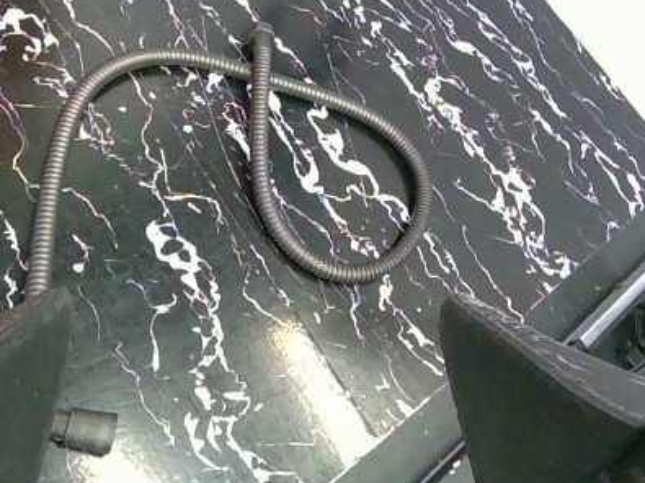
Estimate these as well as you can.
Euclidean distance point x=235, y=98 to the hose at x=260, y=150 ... 52mm
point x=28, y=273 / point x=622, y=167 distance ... 586mm
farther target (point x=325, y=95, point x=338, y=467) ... point x=325, y=95
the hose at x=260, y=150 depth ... 472mm
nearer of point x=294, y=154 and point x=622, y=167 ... point x=294, y=154
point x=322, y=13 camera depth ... 575mm
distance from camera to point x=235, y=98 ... 490mm
